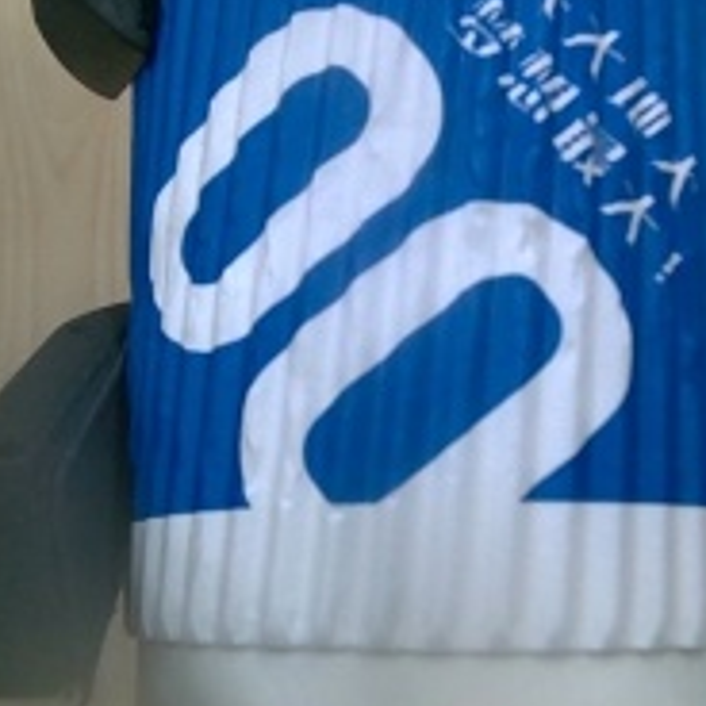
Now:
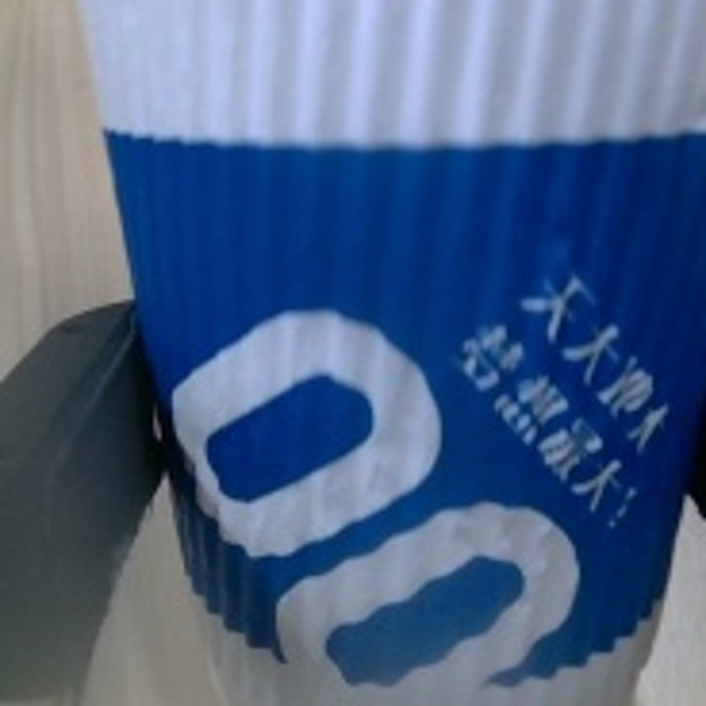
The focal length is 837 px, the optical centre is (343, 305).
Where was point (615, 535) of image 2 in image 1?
on the gripper
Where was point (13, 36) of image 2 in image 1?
[98, 159]
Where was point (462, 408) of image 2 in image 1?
moved
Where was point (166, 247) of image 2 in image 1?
on the gripper
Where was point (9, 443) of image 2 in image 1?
on the gripper
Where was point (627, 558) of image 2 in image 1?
on the gripper
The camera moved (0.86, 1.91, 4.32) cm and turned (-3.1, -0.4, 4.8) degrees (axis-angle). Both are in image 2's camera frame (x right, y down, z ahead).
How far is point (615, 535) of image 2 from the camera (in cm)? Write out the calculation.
Match in image 1: it moves with the camera, so can't triangulate
Depth ≈ 6.8 cm
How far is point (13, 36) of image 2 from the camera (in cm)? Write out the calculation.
Match in image 1: (98, 159)
Lens distortion: small
Without the rotation = (98, 159) rotated by (3.1, 0.4, -4.8) degrees = (88, 133)
Parallax in y = 133 - 36 = 97 px
Pixels from centre = 133 - 305 = -172 px
Depth = (focal length · move down - pixels from centre · move ahead) / parallax = (837 · 1.91 - (-172) · 4.32) / 97 = (1598.67 - (-743.04)) / 97 = 2341.71 / 97 = 24.1 cm
